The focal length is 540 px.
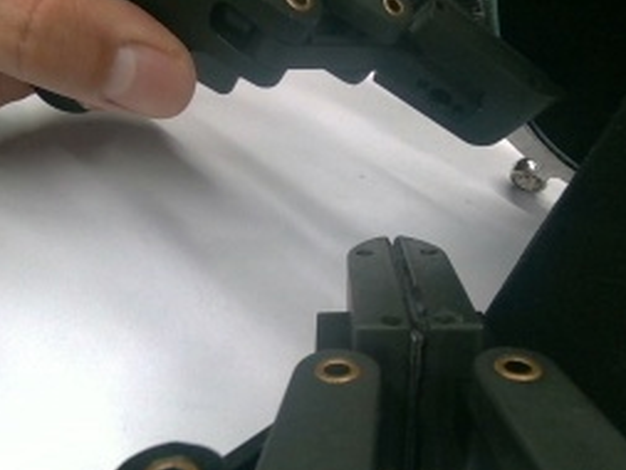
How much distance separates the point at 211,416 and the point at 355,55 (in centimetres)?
8.4

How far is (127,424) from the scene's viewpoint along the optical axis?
12.1 centimetres

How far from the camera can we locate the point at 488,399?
0.062 meters

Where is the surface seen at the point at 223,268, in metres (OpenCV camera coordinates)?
(-0.024, 0.009, 0.148)

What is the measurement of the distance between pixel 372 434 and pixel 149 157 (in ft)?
0.469

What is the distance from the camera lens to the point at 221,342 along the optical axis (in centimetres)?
13.3

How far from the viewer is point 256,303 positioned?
14.0 centimetres

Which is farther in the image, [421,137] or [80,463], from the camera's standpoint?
[421,137]

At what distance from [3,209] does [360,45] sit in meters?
0.122

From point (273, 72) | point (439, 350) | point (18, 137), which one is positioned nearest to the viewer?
point (439, 350)

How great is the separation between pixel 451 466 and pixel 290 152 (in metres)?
0.121

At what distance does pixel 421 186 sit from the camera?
167 mm

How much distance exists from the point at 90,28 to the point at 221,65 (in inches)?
0.99

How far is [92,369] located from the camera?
5.10 inches

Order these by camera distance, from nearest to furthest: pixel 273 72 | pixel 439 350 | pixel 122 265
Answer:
pixel 439 350
pixel 273 72
pixel 122 265

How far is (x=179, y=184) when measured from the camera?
16.9cm

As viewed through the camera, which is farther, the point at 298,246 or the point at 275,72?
the point at 298,246

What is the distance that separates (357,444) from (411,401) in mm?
22

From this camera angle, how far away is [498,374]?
0.214 feet

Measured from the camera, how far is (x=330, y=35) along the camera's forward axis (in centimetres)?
10.4

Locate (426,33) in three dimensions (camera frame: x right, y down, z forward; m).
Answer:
(0.023, -0.040, 0.106)

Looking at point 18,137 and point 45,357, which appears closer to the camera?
point 45,357

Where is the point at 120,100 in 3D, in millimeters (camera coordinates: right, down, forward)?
(-36, -25, 104)
